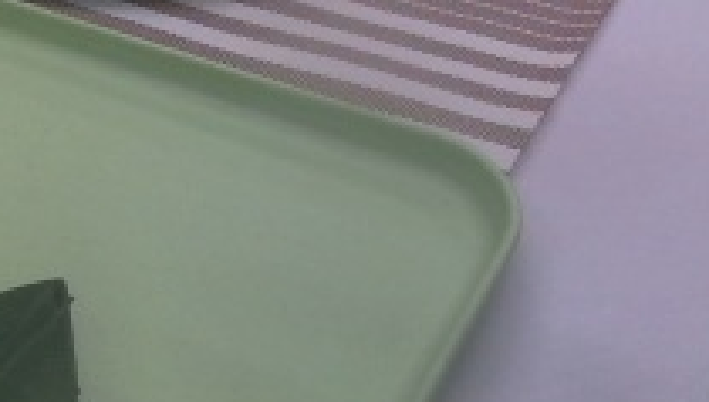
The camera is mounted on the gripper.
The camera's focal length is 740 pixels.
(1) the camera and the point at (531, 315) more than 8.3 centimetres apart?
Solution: Yes.
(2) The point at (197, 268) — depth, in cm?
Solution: 18.2 centimetres from the camera.
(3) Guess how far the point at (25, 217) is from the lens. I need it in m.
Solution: The camera is 0.194 metres from the point at (25, 217).
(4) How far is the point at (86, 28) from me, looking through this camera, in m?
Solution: It's 0.253 metres away.
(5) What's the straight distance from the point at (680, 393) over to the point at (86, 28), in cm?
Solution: About 21.4 centimetres.
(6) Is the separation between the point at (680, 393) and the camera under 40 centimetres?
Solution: Yes.
